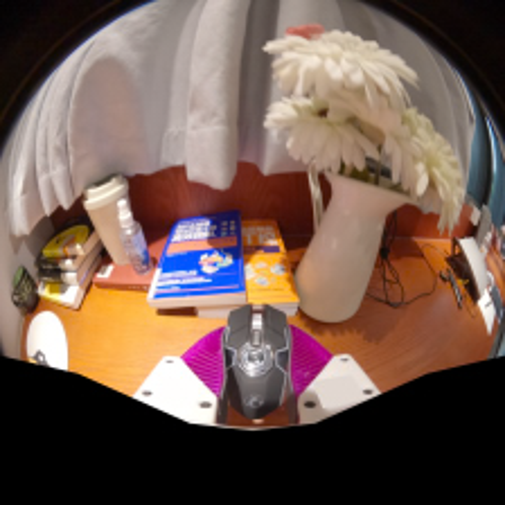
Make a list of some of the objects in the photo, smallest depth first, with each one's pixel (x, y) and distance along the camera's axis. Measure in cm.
- white flower: [328, 143], 12.9 cm
- white vase: [334, 271], 23.8 cm
- clear spray bottle: [131, 237], 26.4 cm
- blue book: [201, 260], 30.2 cm
- yellow book: [269, 278], 30.2 cm
- red book: [109, 276], 30.2 cm

